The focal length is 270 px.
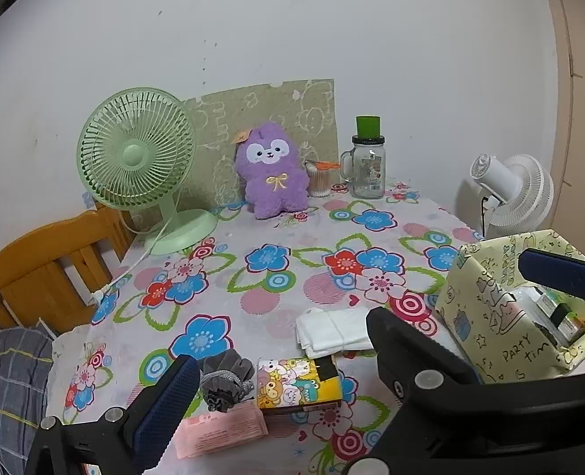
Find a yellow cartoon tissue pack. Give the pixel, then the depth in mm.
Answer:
(297, 384), 210 mm

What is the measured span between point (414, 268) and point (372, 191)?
26.5cm

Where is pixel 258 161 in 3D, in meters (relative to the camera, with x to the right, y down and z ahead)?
(-0.072, -0.161, 0.555)

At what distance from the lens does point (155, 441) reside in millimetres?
63

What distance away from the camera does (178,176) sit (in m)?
0.444

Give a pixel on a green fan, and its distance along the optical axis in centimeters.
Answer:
(138, 165), 37.9 centimeters

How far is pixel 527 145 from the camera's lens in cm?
75.7

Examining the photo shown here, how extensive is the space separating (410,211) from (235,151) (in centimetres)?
41.8

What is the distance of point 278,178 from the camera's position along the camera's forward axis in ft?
1.807

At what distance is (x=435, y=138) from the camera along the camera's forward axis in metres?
0.705

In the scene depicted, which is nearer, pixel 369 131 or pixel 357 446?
pixel 357 446

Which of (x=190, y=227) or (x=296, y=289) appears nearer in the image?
(x=296, y=289)

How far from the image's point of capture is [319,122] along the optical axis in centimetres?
64.0

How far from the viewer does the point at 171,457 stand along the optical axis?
0.563ft

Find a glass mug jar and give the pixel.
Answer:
(368, 165)

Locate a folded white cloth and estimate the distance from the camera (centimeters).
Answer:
(335, 333), 23.4 centimeters

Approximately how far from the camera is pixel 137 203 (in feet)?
1.398

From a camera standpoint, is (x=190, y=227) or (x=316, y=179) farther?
(x=316, y=179)

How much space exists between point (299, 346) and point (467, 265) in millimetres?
193

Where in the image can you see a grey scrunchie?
(224, 386)

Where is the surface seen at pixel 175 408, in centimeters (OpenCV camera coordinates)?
(-4.5, 6.2, 8.1)

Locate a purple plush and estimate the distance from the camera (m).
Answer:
(273, 169), 0.550 m

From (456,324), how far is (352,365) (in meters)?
0.120
